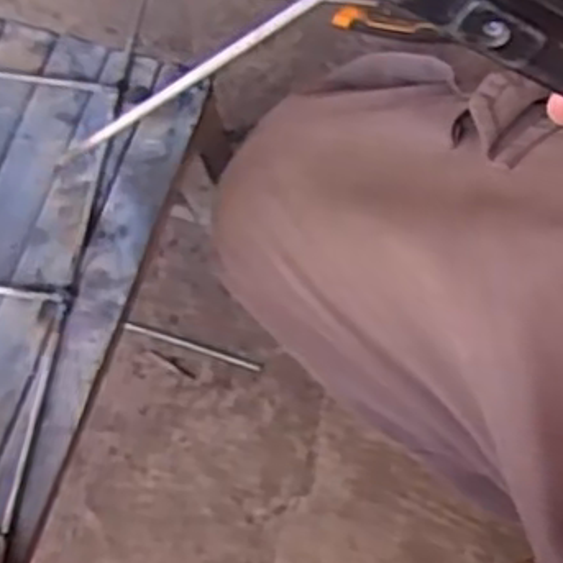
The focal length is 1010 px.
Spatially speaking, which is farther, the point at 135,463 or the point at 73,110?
the point at 135,463

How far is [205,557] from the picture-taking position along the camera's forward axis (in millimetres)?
780

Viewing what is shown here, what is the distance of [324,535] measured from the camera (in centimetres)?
77.6

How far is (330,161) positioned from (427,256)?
6.3 centimetres

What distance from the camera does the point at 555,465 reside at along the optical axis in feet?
1.328

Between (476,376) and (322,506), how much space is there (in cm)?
39.8

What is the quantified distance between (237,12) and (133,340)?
30.1cm

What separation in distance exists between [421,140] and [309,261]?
0.072 meters

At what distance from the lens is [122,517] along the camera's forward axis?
79.6 cm

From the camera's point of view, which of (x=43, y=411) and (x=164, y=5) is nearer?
(x=43, y=411)

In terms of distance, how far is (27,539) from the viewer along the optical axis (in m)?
0.404

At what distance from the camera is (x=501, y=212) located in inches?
15.60

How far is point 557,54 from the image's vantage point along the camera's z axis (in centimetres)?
31.3

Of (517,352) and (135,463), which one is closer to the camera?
(517,352)

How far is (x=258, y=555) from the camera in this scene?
77.6 cm

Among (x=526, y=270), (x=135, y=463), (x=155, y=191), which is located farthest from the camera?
(x=135, y=463)

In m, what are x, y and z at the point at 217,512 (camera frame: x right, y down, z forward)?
(-0.048, 0.177, 0.788)

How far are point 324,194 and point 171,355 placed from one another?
1.364ft

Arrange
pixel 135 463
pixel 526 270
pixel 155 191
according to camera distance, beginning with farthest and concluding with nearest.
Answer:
pixel 135 463 > pixel 155 191 > pixel 526 270

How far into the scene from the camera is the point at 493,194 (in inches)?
15.91

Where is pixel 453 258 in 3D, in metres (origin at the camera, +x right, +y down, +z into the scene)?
(0.069, -0.009, 0.402)

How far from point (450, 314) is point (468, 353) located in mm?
18

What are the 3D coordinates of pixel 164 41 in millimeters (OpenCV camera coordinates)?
(-101, -209, 887)
